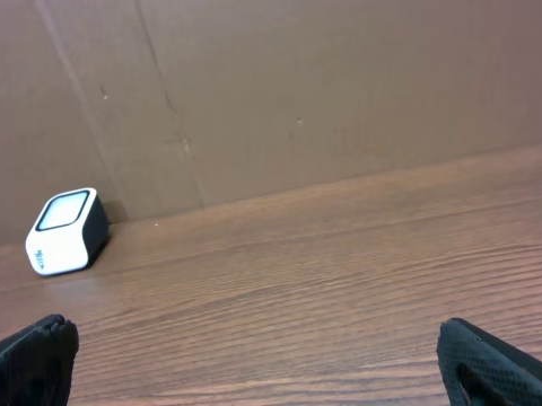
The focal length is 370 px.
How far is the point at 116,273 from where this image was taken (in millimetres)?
514

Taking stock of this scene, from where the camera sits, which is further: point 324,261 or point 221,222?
point 221,222

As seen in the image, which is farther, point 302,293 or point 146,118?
point 146,118

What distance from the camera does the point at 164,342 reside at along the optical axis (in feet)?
1.22

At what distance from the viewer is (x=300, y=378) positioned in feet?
0.98

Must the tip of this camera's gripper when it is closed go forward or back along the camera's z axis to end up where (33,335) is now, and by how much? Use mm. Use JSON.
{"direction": "back", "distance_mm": 18}

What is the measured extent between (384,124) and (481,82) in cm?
15.5

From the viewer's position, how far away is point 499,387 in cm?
7.5

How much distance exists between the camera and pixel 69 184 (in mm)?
650

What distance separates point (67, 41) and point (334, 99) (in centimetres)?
41.9

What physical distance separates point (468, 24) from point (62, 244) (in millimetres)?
669

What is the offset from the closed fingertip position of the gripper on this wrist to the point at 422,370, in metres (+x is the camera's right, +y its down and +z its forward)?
(0.119, 0.095, 0.188)

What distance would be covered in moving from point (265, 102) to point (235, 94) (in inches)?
1.96

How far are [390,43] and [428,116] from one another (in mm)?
133

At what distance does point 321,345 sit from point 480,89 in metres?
0.48

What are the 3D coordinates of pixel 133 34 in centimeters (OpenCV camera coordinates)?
(-20.5, -25.2, 54.0)

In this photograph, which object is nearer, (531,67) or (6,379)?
(6,379)

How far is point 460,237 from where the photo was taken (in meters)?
0.42

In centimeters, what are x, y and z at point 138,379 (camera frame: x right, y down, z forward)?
(-12.2, 16.3, 33.4)

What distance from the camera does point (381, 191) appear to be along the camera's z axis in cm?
56.6

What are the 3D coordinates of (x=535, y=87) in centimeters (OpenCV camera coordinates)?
(41.0, -17.9, 56.8)

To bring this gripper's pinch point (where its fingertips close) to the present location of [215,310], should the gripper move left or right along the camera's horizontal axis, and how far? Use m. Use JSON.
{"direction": "left", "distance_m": 0.059}

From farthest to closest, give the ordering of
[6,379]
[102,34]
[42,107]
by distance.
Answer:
[42,107] > [102,34] > [6,379]

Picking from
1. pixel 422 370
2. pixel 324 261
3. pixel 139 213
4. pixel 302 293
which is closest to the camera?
pixel 422 370

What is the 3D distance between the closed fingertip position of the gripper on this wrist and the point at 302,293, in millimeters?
307

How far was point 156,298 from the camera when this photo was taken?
44.1 cm

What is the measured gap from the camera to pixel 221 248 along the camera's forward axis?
1.697ft
